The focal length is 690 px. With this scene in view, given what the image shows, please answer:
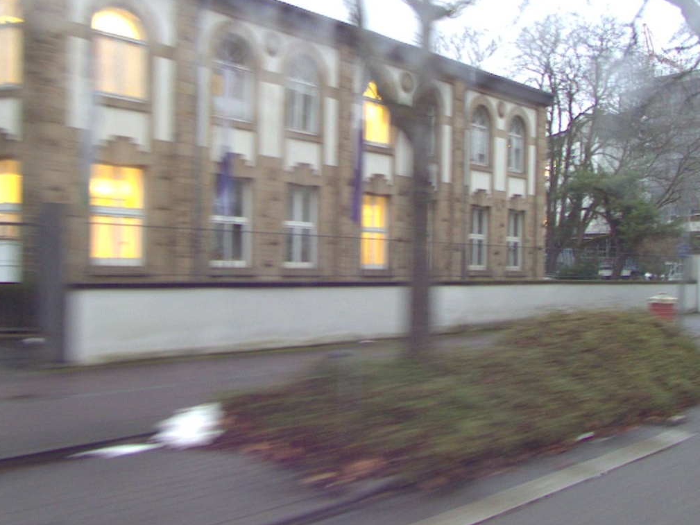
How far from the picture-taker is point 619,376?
27.5 feet

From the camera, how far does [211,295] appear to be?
32.0 feet

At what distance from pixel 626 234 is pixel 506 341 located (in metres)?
24.1

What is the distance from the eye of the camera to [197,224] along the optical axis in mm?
16443

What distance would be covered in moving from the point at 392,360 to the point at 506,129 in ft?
68.4

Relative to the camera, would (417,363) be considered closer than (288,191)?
Yes

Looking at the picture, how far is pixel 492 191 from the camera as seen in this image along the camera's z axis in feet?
84.5

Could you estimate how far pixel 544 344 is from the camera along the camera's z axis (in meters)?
8.38

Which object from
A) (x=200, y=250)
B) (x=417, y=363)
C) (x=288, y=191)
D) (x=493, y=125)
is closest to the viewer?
(x=417, y=363)

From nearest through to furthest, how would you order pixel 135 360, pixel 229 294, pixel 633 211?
pixel 135 360 → pixel 229 294 → pixel 633 211

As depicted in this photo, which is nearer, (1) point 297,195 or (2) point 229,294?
(2) point 229,294

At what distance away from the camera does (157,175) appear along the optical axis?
51.9 ft

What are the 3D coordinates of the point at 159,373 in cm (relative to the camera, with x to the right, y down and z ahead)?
(-233, 130, 821)

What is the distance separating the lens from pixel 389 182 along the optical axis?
21.6 metres

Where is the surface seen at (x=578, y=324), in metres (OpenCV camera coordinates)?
(2.89, 0.76, 9.09)

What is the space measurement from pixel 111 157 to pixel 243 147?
375 cm

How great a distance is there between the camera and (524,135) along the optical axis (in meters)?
27.6

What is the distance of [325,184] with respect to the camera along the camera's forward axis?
64.7 ft

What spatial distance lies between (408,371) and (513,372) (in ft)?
4.26

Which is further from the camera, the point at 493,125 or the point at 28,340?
the point at 493,125

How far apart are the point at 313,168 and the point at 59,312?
11758mm

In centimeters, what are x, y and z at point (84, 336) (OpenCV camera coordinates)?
(-335, 90, 843)

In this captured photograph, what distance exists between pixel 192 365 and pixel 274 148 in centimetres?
1041
